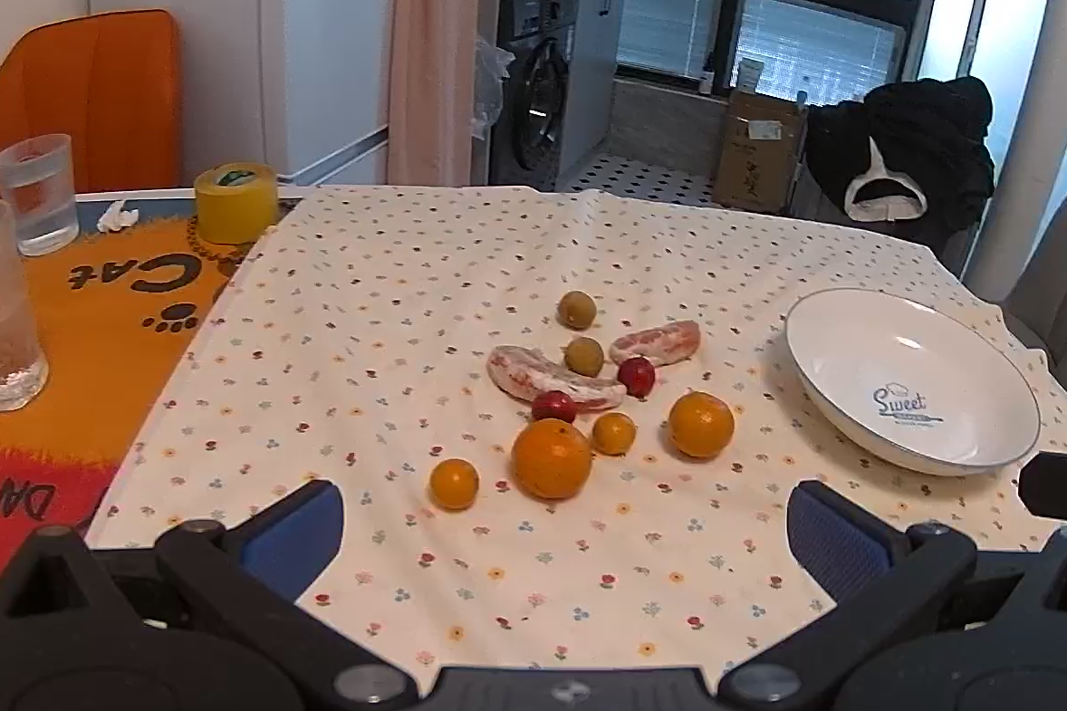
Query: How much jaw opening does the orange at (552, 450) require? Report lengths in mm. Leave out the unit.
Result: 41
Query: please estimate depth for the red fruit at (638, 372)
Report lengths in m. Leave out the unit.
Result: 0.426
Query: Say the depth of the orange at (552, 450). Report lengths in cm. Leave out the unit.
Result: 33.7
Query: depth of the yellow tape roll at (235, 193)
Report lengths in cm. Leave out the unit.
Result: 52.6
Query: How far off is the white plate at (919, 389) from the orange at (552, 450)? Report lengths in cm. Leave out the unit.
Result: 30.0
